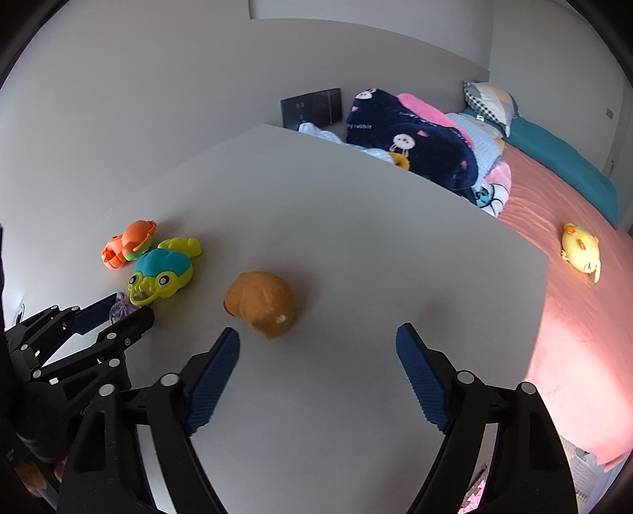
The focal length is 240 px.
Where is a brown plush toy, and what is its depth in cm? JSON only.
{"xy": [262, 303], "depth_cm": 13.0}
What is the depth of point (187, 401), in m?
0.064
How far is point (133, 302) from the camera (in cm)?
13.5
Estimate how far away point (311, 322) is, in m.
0.152
